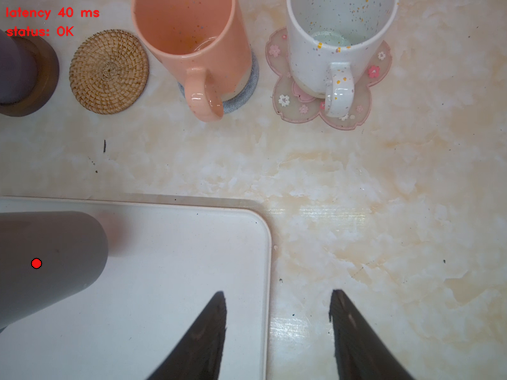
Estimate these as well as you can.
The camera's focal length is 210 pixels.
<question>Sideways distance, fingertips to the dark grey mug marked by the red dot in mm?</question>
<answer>Left by 171 millimetres</answer>
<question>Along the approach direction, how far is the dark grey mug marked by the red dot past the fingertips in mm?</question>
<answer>Approximately 51 millimetres</answer>
